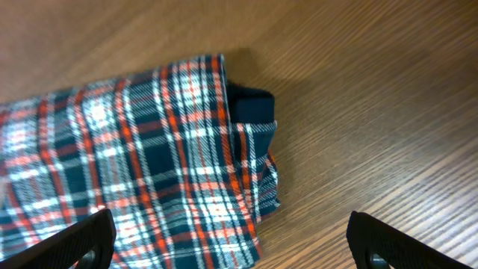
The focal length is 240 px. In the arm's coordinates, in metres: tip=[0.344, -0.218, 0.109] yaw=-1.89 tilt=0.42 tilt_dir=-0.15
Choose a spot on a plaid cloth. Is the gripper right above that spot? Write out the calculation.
Plaid cloth: at (128, 144)
Where the gripper would land: (245, 180)
Gap right in the image: about -0.089 m
Gap up in the image: about 0.025 m
Image right, in the arm's axes = (cos(yaw), sin(yaw)) = (cos(-1.89), sin(-1.89)) = (-0.314, -0.949)
Image up, in the arm's axes = (-sin(yaw), cos(yaw)) = (0.949, -0.314)
Move = gap right * image right + gap up * image up = -0.089 * (-0.314, -0.949) + 0.025 * (0.949, -0.314) = (0.052, 0.077) m
New position = tip + move = (0.344, -0.218) + (0.052, 0.077) = (0.396, -0.141) m
Distance to move = sqrt(0.052^2 + 0.077^2) = 0.093 m
Lined up (within 0.02 m)? 0.093 >= 0.02, so no
